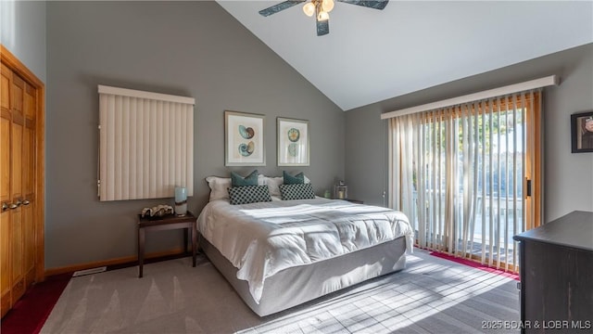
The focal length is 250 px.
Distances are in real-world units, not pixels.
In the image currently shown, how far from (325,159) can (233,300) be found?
347 centimetres

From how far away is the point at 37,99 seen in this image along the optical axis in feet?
9.25

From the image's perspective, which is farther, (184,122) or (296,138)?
(296,138)

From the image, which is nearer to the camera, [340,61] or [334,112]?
[340,61]

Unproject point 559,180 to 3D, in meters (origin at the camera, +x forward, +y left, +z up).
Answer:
(2.75, -2.84, -0.15)

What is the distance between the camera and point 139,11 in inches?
138

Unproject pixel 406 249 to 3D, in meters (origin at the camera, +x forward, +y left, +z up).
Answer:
(3.05, -1.32, -0.98)

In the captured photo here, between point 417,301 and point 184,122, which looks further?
point 184,122

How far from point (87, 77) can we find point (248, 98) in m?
2.16

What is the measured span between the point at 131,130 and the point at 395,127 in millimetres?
4071

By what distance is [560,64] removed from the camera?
8.95 ft

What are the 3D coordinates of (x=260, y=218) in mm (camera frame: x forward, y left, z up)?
(2619, 368, -530)

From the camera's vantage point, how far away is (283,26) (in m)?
4.02

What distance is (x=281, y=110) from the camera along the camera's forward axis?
4723mm

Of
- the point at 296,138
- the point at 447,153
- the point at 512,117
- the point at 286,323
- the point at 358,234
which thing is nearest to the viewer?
the point at 286,323

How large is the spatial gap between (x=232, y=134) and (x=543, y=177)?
410 cm

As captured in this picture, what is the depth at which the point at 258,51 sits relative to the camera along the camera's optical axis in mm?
4477

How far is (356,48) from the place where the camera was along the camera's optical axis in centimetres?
387

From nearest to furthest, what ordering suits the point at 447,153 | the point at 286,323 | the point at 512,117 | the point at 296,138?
the point at 286,323
the point at 512,117
the point at 447,153
the point at 296,138

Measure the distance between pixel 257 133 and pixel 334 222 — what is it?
243 centimetres

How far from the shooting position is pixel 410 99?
13.9 ft

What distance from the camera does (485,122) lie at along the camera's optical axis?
328cm

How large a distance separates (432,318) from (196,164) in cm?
347
